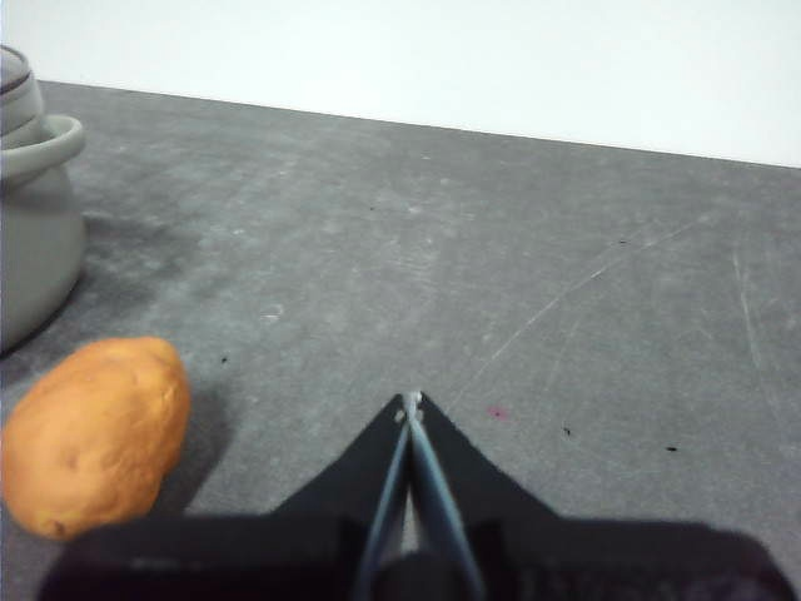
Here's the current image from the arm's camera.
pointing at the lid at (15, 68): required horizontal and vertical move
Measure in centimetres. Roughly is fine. 22 cm left, 8 cm up
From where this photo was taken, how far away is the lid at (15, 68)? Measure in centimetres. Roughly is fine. ~32 cm
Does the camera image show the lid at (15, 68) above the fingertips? yes
